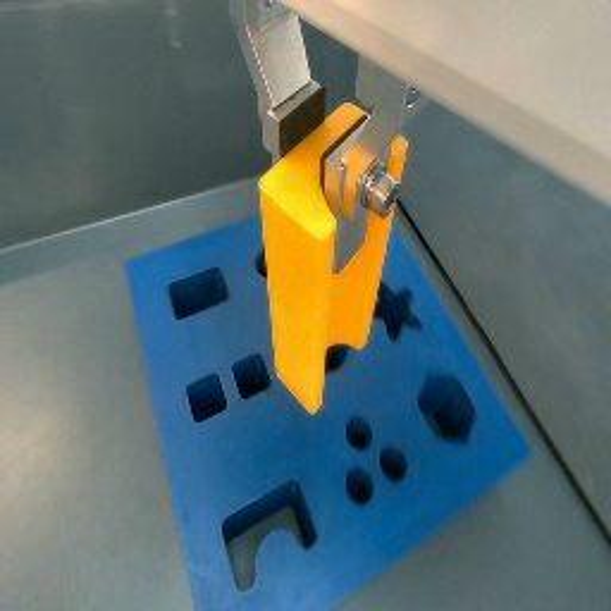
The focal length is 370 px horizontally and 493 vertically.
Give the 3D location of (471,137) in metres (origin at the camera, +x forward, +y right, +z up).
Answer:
(0.372, 0.174, 0.127)

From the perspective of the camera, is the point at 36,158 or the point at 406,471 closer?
the point at 406,471

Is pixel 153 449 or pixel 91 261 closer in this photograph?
pixel 153 449

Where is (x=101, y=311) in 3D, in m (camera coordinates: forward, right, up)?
(0.329, -0.175, -0.004)

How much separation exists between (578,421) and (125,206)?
0.439 m

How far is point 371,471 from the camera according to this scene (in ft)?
0.781

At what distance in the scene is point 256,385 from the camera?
29.3cm

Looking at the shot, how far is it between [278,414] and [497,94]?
0.685 ft

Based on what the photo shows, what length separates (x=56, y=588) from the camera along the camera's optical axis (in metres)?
0.234

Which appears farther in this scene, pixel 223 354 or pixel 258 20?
pixel 223 354

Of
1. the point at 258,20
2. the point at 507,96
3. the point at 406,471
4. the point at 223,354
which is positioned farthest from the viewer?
the point at 223,354

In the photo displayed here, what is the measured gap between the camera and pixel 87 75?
31.6 cm

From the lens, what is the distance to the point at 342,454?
24.1cm

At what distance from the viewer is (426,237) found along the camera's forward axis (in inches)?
15.81

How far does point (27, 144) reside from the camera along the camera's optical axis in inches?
12.54

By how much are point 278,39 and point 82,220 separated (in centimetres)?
32.7

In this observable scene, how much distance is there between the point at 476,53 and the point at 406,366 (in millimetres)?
229

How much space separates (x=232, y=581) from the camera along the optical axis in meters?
0.203

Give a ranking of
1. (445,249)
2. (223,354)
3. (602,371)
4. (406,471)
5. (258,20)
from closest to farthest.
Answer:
(258,20), (406,471), (223,354), (602,371), (445,249)

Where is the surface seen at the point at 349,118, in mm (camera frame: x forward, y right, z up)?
(141, 19, 53)

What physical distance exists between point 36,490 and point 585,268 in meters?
0.439

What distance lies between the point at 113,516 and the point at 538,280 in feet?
1.210

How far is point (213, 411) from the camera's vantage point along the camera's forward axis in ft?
0.926
